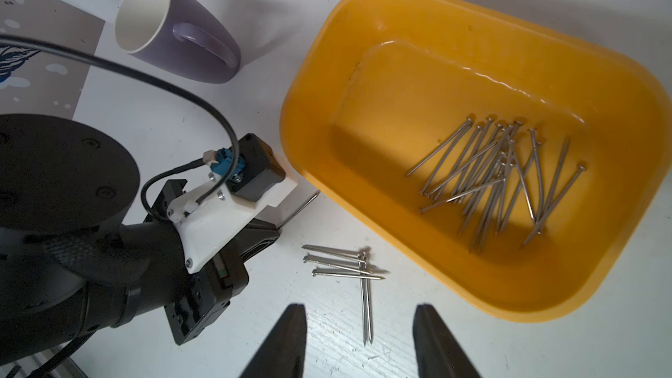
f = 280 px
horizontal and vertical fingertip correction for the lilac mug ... 17.9 centimetres to the left, 7.1 centimetres up
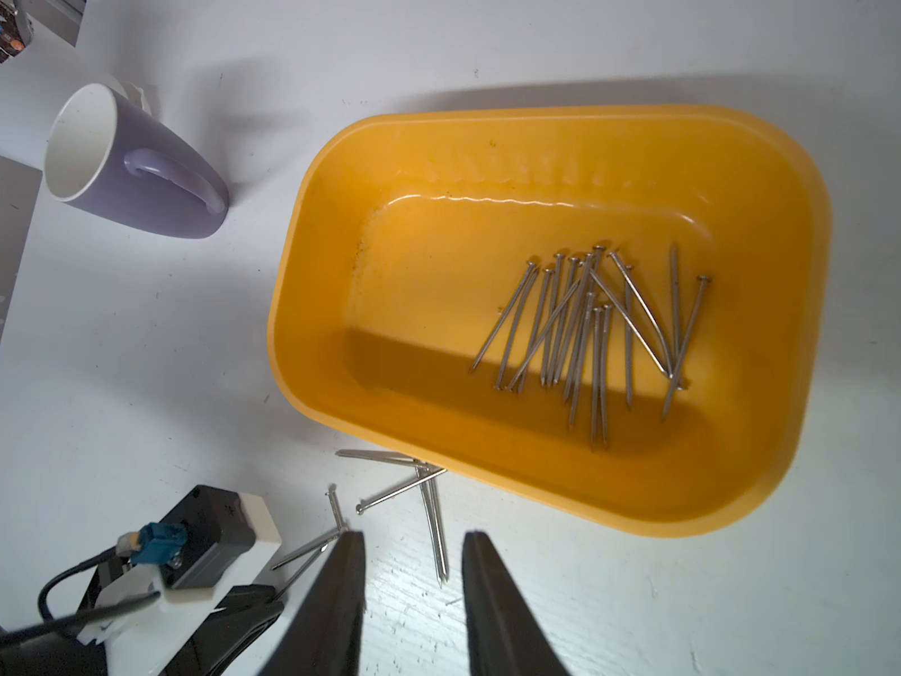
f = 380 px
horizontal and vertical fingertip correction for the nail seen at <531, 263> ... 7.1 centimetres to the right, 2.0 centimetres up
